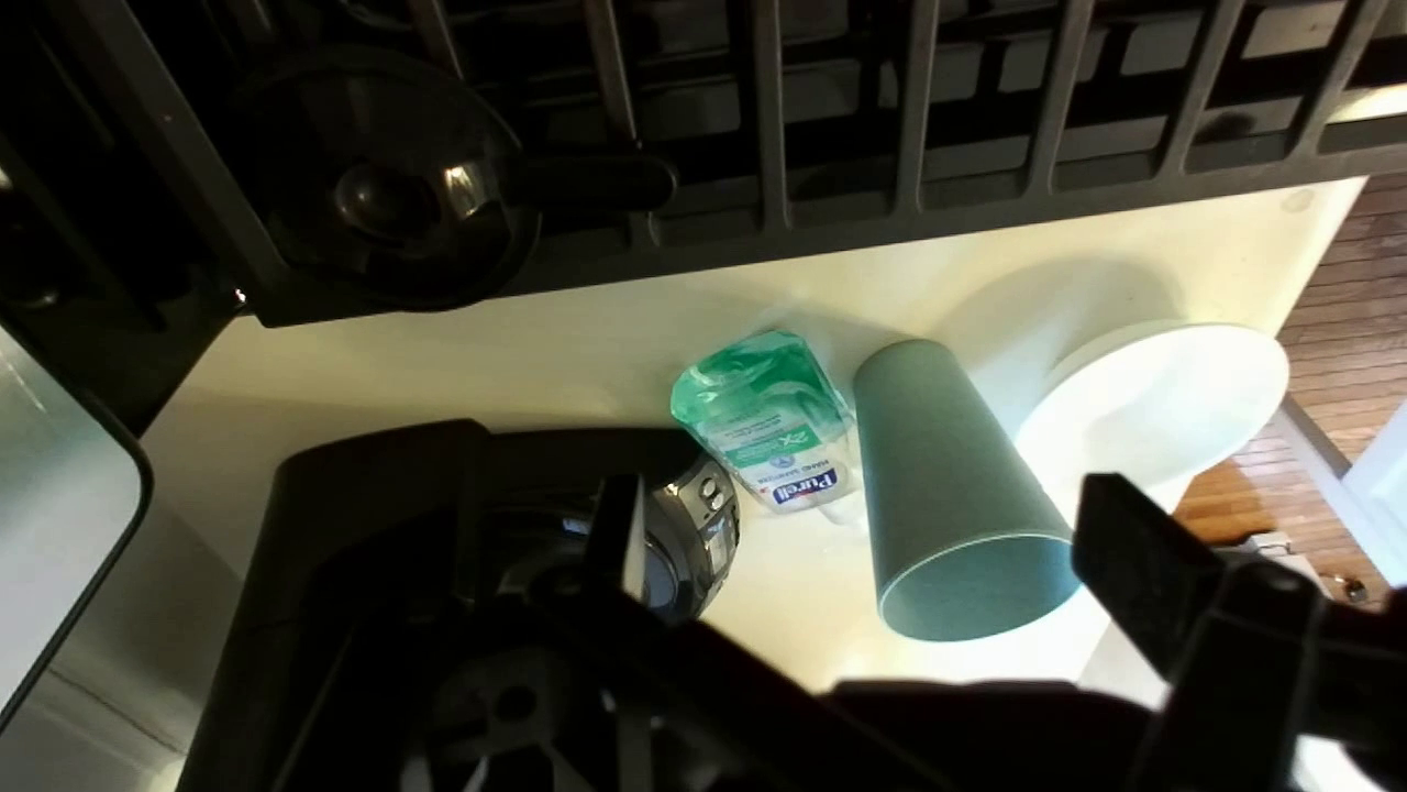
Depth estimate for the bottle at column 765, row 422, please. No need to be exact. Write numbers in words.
three hundred eighty-three millimetres
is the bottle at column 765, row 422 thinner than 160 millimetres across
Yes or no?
yes
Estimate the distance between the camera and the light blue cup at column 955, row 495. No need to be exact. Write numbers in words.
three hundred twenty-five millimetres
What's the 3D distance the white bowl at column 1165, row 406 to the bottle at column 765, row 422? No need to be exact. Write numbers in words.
two hundred thirty-three millimetres
